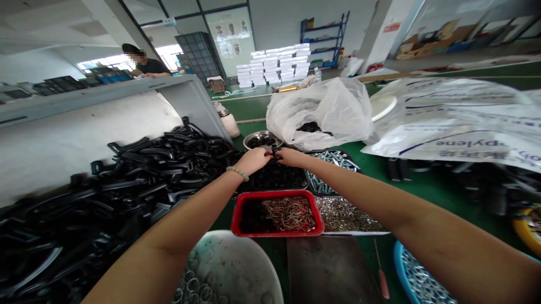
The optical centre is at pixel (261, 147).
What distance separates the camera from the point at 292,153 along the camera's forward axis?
14.72 inches

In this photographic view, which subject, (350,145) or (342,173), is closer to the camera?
(342,173)

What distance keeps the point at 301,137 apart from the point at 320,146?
73 millimetres

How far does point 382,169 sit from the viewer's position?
44.0 centimetres

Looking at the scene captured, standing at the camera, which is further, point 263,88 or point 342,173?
point 263,88

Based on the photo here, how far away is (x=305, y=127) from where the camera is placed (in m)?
0.611

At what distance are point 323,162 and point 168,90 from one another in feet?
1.858

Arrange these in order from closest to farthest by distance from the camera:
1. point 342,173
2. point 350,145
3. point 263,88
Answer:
point 342,173, point 350,145, point 263,88

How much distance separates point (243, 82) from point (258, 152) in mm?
1969

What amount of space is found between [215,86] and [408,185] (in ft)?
6.893

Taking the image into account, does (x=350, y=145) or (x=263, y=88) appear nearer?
(x=350, y=145)

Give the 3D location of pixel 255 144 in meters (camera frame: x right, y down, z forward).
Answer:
(-0.028, -0.023, 0.642)

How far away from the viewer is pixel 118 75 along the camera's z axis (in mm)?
5778

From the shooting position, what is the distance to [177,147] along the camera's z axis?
44.1 centimetres

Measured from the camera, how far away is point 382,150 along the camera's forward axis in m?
0.405

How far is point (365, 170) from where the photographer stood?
1.549ft

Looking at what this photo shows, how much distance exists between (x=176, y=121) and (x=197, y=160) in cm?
27.3

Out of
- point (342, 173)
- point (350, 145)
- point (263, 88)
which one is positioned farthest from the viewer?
point (263, 88)

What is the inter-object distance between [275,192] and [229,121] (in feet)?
1.616

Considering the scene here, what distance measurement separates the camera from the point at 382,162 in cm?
45.6

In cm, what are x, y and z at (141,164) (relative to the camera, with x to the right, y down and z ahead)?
(-36.3, 6.6, 39.0)

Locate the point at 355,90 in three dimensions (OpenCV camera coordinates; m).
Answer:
(0.327, -0.266, 0.448)

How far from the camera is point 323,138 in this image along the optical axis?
437 mm
